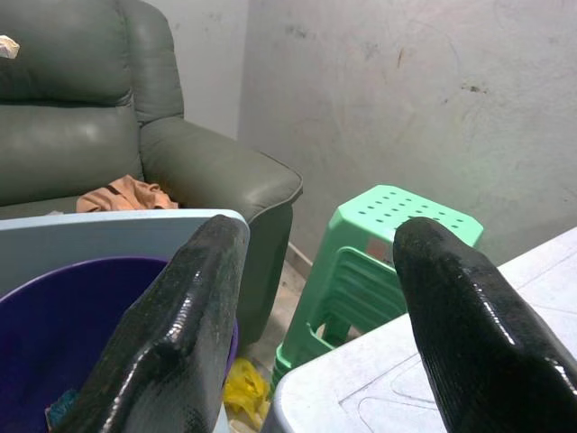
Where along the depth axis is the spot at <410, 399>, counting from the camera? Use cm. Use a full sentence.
Along the camera's viewing axis, the spot at <410, 399> is 19.1 cm out.
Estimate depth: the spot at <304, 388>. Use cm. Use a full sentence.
The spot at <304, 388> is at a depth of 18.5 cm.
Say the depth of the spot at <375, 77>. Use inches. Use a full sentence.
The distance from the camera to the spot at <375, 77> is 39.6 in.
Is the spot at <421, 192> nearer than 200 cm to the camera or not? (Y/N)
Y
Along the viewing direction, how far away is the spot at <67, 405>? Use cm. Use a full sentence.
The distance from the camera to the spot at <67, 405> is 51.1 cm.
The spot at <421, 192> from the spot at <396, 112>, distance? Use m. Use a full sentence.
A straight line from the spot at <421, 192> to the spot at <396, 112> would be 0.227 m long.
